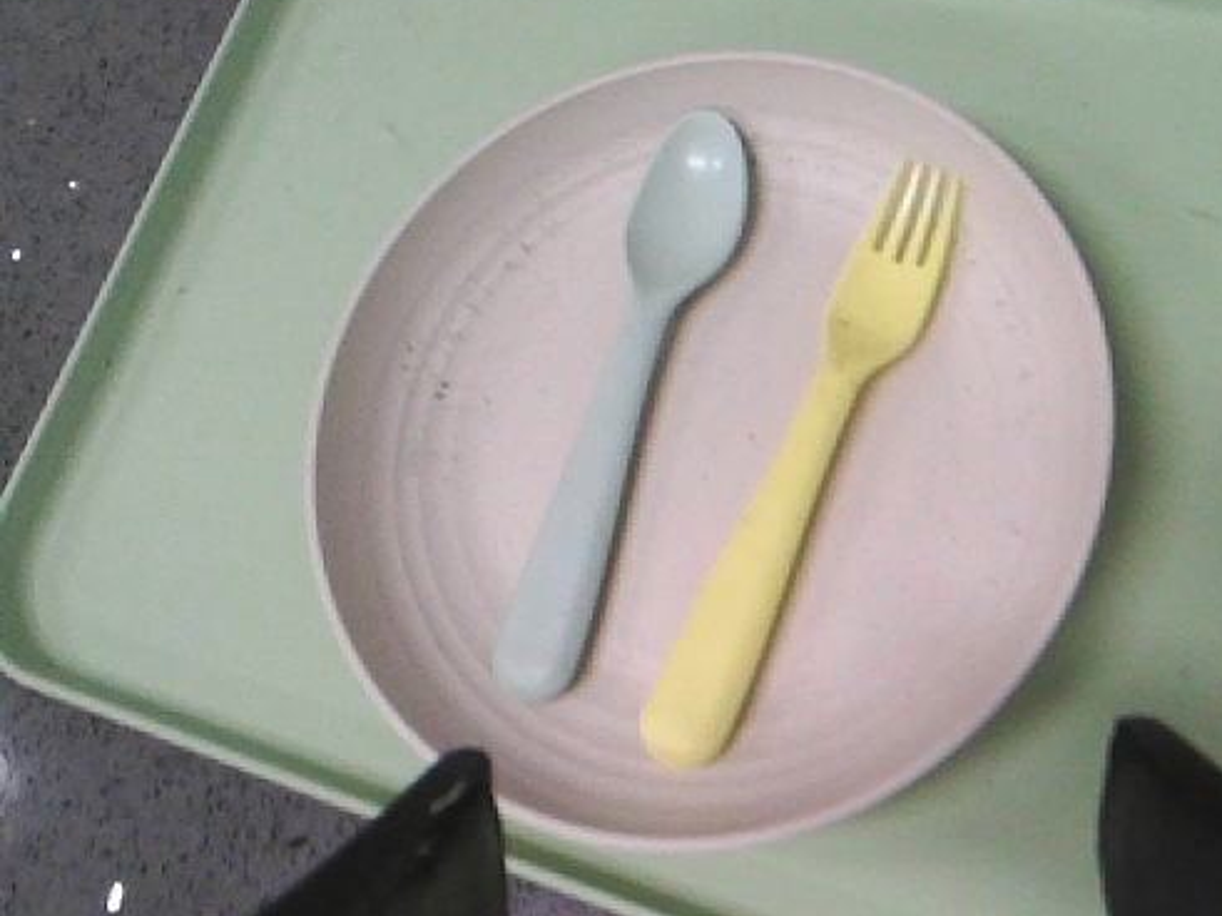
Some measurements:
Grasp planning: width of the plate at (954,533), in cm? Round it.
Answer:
Somewhere near 20 cm.
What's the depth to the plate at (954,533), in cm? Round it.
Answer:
About 30 cm from the camera.
